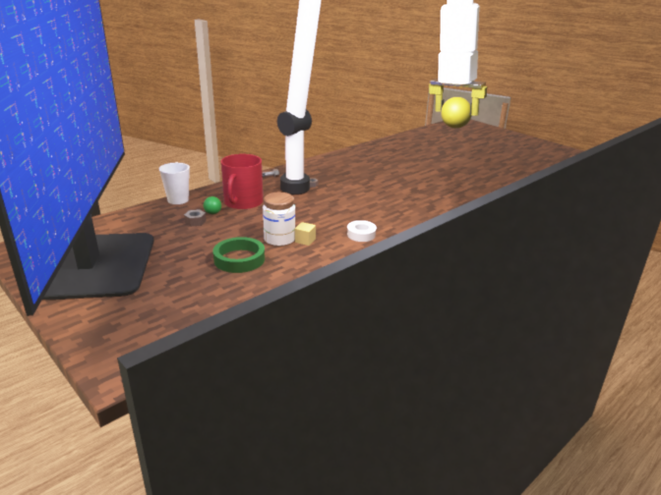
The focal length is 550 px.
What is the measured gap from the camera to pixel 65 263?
1.024 meters

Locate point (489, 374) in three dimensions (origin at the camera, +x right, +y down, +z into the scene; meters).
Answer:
(0.327, 0.262, 1.125)

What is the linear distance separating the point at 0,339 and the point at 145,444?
2.131 m

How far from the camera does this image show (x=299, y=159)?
4.326 feet

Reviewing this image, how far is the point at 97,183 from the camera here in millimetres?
1033

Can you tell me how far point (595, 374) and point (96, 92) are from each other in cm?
165.9

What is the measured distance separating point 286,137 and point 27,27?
0.632 m

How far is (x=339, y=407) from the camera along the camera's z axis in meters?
0.776

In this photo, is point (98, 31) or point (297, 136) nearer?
point (98, 31)

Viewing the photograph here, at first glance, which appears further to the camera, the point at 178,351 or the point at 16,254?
the point at 16,254

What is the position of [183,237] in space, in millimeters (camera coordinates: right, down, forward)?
(-303, -21, 1145)

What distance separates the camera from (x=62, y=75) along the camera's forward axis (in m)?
0.869

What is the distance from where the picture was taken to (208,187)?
137.5 cm

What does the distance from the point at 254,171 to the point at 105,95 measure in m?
0.332

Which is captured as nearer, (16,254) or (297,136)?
(16,254)

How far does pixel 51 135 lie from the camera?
81.3cm

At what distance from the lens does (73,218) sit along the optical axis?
89.0 cm
